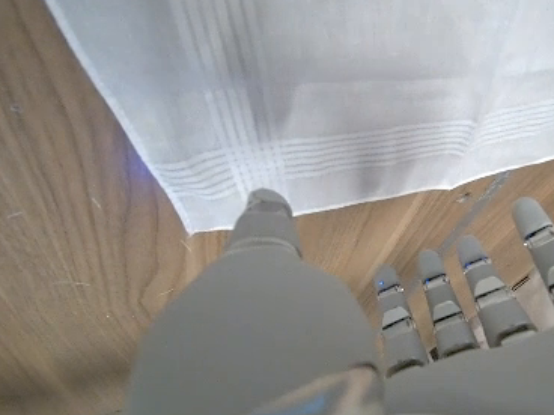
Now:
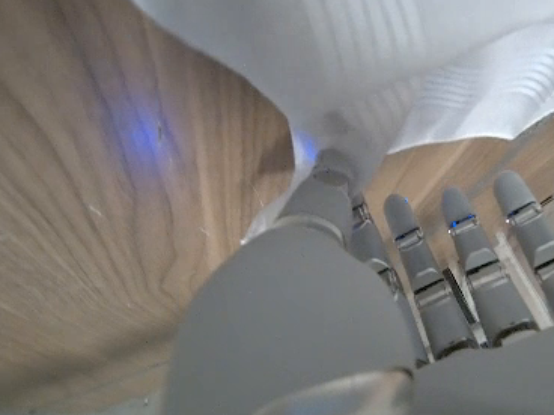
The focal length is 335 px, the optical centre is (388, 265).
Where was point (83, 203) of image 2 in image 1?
[87, 193]
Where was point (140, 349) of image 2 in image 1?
[110, 380]
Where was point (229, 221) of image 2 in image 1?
[207, 241]
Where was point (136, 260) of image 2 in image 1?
[121, 263]
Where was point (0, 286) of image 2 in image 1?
[1, 265]
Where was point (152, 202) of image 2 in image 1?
[143, 203]
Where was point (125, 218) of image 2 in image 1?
[119, 215]
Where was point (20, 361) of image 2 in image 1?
out of view
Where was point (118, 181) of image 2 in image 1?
[118, 177]
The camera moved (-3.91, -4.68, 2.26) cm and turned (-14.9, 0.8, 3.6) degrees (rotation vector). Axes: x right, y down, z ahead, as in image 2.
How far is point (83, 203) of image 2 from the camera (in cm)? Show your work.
Same point in image 1: (87, 193)
Lens distortion: small, but non-square pixels can throw off triangulation
Depth ≈ 14.4 cm
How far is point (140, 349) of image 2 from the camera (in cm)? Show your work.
Same point in image 1: (110, 380)
Lens distortion: small, but non-square pixels can throw off triangulation
Depth ≈ 36.6 cm
